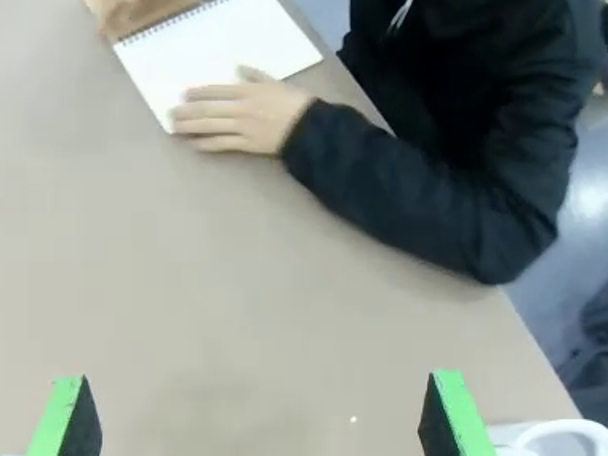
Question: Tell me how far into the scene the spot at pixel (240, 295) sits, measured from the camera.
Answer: Roughly 57.3 cm from the viewpoint.

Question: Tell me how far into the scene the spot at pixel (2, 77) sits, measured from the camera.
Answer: Roughly 61.2 cm from the viewpoint.

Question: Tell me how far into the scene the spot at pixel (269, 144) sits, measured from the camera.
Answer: Roughly 60.2 cm from the viewpoint.

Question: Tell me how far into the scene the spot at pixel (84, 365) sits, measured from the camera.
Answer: Roughly 52.4 cm from the viewpoint.

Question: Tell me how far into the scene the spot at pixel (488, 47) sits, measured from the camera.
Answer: Roughly 59.5 cm from the viewpoint.

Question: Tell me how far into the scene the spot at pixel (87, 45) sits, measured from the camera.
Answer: Roughly 64.3 cm from the viewpoint.

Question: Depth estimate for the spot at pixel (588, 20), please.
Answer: Looks like 53.2 cm.

